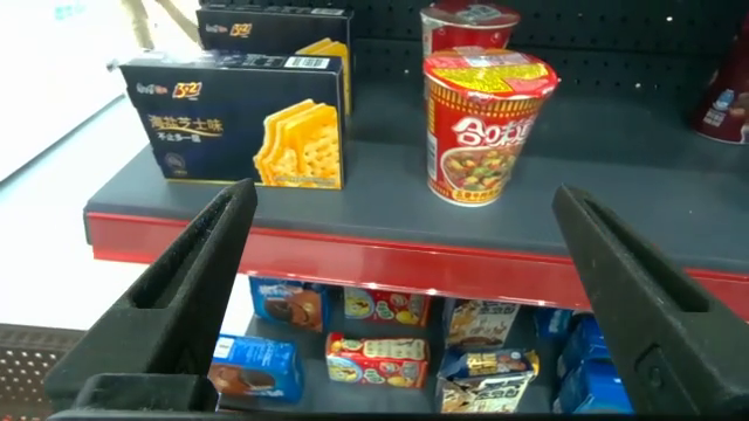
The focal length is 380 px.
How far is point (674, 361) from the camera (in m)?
0.074
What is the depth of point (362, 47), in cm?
47.2
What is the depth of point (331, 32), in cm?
37.2
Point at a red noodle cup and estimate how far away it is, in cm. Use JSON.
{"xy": [489, 87], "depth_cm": 24.1}
